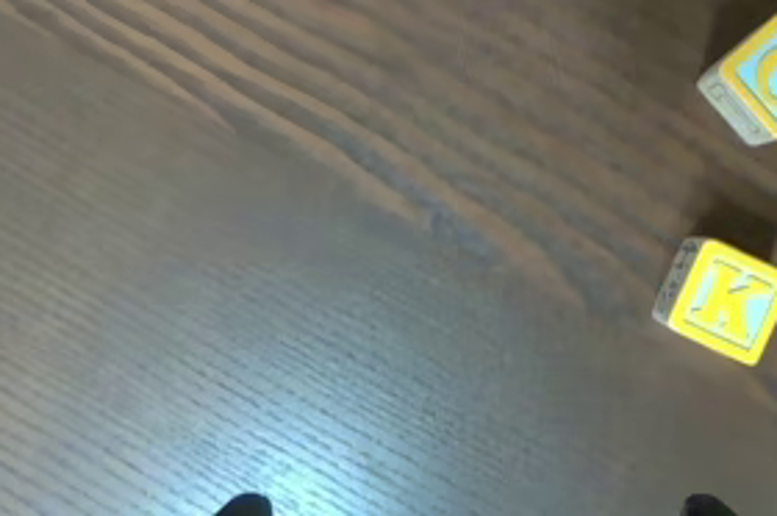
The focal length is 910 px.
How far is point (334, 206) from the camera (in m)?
0.308
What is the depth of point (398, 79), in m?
0.307
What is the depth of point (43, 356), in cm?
31.1
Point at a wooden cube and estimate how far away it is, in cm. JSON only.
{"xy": [725, 292], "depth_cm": 27.4}
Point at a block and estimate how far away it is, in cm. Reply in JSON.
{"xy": [775, 79], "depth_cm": 27.4}
